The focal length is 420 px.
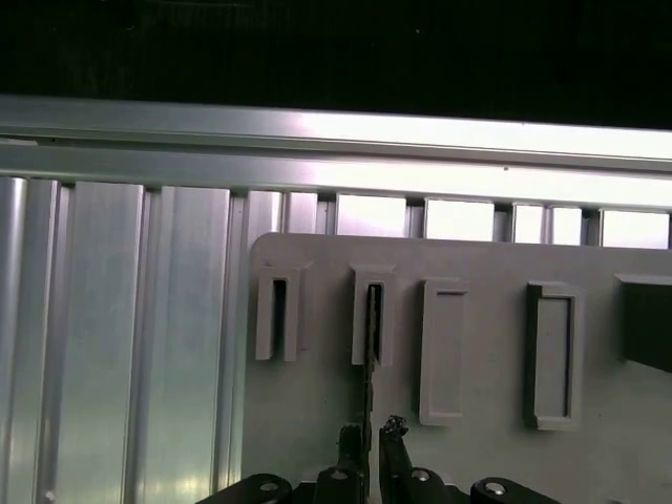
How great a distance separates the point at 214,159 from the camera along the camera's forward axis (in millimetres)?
185

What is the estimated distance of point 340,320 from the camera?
0.18 meters

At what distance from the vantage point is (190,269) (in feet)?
0.60

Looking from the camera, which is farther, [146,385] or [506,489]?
[146,385]

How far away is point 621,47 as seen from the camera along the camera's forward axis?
0.92m

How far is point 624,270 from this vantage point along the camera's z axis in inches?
7.10

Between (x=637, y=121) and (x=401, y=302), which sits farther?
(x=637, y=121)

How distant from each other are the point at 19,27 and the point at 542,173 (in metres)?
1.15

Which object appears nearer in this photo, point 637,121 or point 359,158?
point 359,158

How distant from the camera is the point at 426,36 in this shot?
0.92 metres

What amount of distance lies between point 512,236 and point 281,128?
114 millimetres

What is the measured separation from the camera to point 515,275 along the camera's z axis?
17.9 centimetres

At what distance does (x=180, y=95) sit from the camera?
89.0 cm

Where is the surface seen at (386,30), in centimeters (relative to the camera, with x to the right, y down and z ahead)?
(11.6, -50.3, 91.7)

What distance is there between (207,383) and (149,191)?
0.295 ft

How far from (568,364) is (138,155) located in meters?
0.20

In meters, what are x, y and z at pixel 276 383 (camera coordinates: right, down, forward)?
(-0.025, 0.055, 0.180)

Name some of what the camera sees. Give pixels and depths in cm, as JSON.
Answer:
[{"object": "grey moulded holder tray", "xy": [316, 421], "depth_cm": 18.0}]
